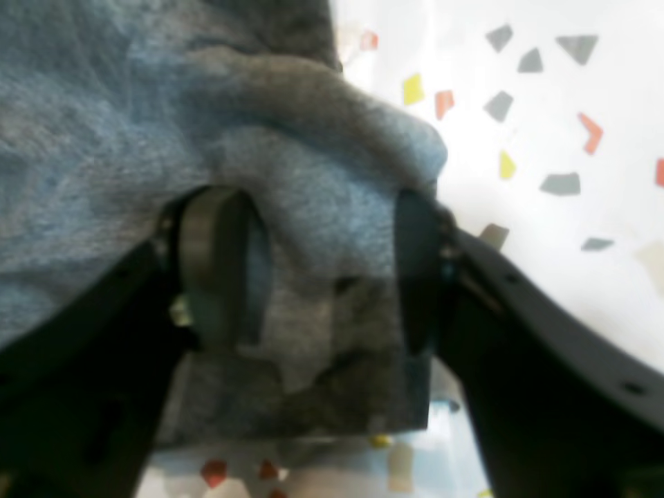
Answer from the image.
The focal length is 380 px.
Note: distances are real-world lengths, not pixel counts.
the spot at (x=514, y=129) → the spot at (x=325, y=167) length: 0.06 metres
the spot at (x=235, y=39) ↔ the spot at (x=483, y=393) distance: 0.10 metres
the spot at (x=514, y=129) compared to the spot at (x=483, y=393), nearer: the spot at (x=483, y=393)
